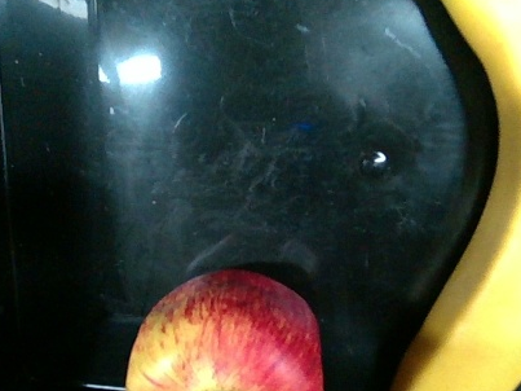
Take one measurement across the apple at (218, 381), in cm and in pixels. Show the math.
True span ≈ 6.0 cm
Edge pixels: (126, 381), (322, 381)
Span in pixels = 322 - 126 = 196 px
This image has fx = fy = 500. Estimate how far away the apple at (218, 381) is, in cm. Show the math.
Distance from the camera = focal length * true span / span in pixels = 500 * 6.0 / 196 = 15.3 cm
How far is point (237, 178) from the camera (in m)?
0.20
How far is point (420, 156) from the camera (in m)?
0.19
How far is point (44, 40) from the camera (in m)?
0.19
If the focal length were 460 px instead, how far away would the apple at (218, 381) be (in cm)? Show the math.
Distance from the camera = focal length * true span / span in pixels = 460 * 6.0 / 196 = 14.1 cm
